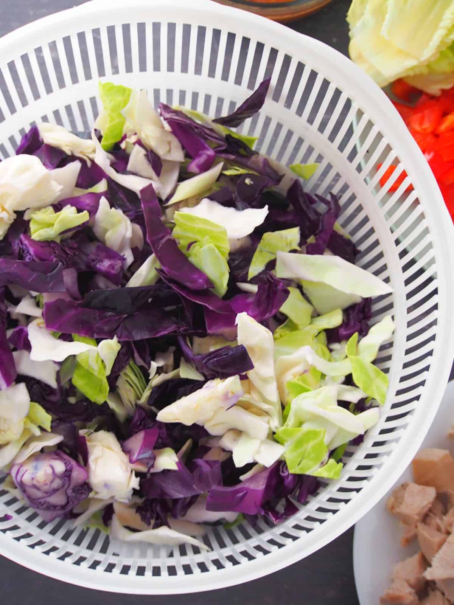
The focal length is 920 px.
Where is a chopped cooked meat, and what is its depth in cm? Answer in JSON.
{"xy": [411, 502], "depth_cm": 43.7}
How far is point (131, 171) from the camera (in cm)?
43.9
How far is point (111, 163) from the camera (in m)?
0.444
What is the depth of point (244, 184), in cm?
43.3
